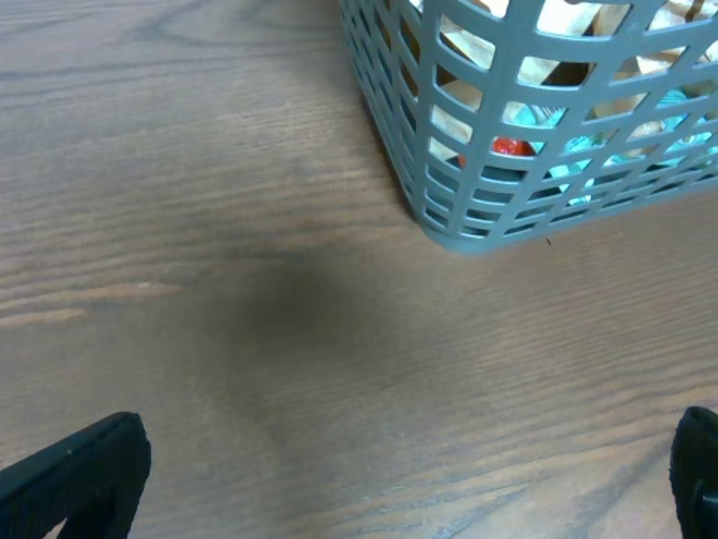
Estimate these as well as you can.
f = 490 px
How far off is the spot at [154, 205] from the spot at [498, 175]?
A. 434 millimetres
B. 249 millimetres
B. 249 millimetres

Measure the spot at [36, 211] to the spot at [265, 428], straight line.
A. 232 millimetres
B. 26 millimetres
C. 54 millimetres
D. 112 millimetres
A. 232 millimetres

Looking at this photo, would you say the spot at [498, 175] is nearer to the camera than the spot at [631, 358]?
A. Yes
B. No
A. Yes

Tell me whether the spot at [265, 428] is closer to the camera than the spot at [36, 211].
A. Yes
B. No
A. Yes

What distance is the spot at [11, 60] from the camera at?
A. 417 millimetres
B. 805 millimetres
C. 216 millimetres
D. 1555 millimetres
A. 417 millimetres

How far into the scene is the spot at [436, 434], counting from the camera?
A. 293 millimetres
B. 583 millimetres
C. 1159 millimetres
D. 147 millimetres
A. 293 millimetres

